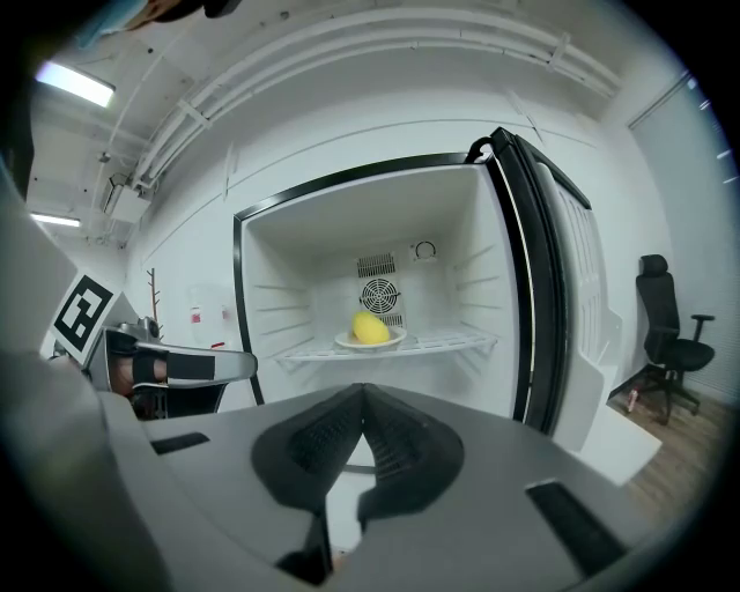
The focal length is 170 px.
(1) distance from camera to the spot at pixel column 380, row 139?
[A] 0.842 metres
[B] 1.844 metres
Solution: A
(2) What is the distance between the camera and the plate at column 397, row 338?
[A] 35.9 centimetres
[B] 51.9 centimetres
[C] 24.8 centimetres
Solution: C
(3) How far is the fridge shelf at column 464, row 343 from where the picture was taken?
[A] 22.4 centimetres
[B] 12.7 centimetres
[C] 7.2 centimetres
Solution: A
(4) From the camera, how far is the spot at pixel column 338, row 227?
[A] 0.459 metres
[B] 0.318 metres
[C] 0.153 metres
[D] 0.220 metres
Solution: B
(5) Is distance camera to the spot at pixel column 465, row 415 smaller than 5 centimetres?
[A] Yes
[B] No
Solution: B
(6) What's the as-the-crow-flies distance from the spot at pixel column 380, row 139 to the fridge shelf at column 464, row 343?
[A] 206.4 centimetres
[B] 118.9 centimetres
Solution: B
